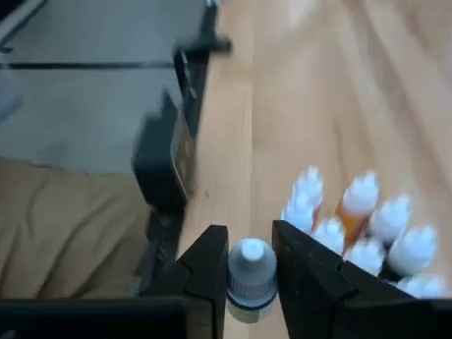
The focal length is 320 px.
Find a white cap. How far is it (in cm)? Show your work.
Location: (412, 254)
Endpoints: (391, 266), (436, 235)
Apparent span = √((436 − 391)² + (266 − 235)²) = 55 px
True span ≈ 2.6 cm
Distance from the camera = focal length × true span / apparent span = 320 × 2.6 / 55 = 15.1 cm
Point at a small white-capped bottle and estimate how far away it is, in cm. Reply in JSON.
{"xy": [367, 254], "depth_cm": 15.0}
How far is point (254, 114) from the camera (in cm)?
28.1
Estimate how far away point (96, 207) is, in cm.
49.0
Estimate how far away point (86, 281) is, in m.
0.464
